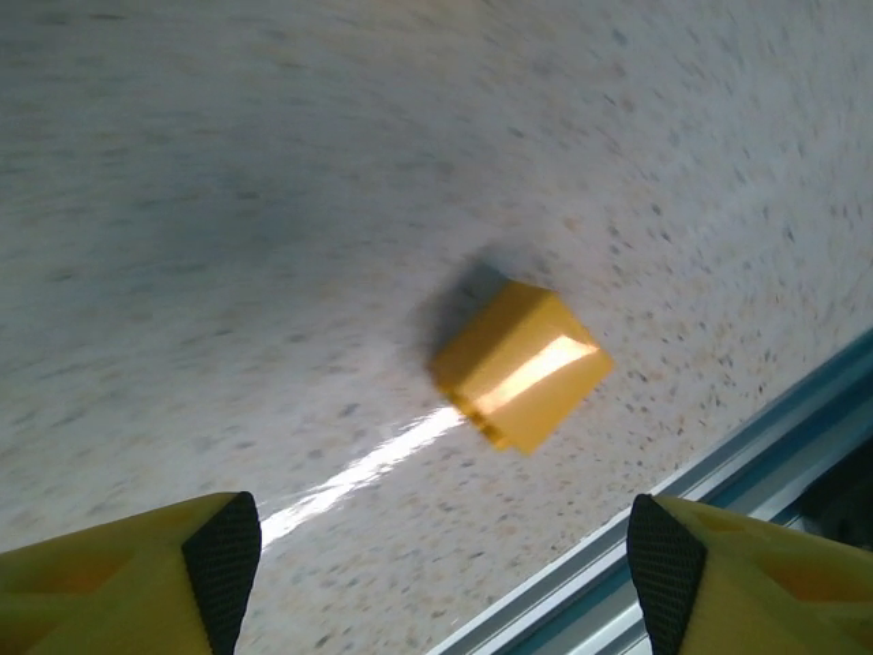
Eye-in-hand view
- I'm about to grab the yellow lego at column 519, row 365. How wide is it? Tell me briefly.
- The real width of the yellow lego at column 519, row 365 is roughly 4.2 centimeters.
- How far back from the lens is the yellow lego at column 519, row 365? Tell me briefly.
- The yellow lego at column 519, row 365 has a depth from the camera of 14.8 centimeters.
